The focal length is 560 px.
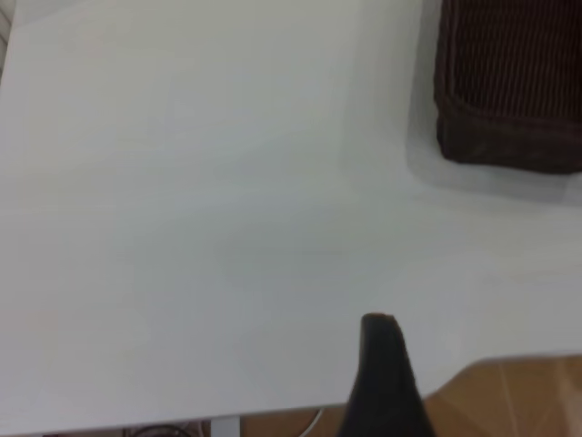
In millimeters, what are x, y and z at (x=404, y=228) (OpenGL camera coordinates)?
(94, -3, -489)

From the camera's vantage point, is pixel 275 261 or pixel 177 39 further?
pixel 177 39

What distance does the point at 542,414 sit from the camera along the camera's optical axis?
120.1 centimetres

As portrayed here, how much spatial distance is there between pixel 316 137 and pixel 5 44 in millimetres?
362

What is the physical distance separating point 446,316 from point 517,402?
89.4 centimetres

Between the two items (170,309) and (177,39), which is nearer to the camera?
(170,309)

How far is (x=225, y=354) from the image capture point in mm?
450

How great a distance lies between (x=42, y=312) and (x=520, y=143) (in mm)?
417

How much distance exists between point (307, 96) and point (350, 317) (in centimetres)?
22.7

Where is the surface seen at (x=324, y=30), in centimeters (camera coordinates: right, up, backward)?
(2.8, 20.4, -58.7)

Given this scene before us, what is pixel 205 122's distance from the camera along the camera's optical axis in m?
0.545

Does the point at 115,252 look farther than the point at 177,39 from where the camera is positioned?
No

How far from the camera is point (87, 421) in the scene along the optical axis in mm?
435

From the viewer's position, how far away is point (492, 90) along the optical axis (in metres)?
0.503

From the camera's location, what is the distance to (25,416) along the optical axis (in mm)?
438

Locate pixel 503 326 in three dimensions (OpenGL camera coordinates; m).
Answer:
(0.165, -0.081, -0.450)

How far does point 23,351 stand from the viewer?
459 millimetres

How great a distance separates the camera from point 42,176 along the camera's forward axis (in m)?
0.527

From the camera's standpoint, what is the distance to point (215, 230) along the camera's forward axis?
0.496m

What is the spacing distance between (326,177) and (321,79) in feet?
0.369

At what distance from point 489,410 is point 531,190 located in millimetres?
857
